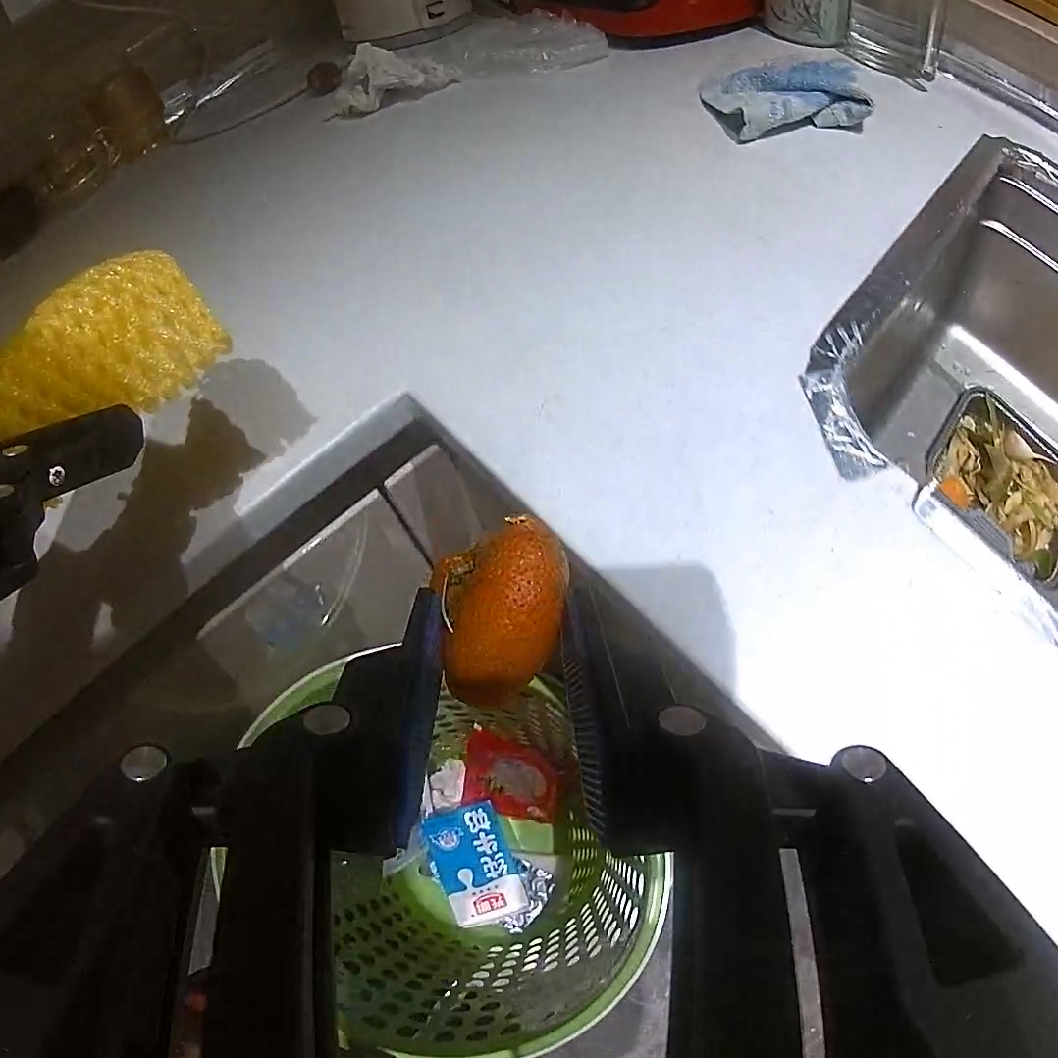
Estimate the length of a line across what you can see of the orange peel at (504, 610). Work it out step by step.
Physical size ≈ 3.2 cm
Opposite edges: (492, 532), (517, 690)
Apparent size = √((517 - 492)² + (690 - 532)²) = 160 px
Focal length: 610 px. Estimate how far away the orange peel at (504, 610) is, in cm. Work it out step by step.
Distance = focal length × physical size / apparent size = 610 × 3.2 / 160 = 12.2 cm
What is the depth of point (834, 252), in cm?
25.4
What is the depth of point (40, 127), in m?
0.440
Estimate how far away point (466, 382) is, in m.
0.243
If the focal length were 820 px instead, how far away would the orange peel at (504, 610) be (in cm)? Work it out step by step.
Distance = focal length × physical size / apparent size = 820 × 3.2 / 160 = 16.4 cm
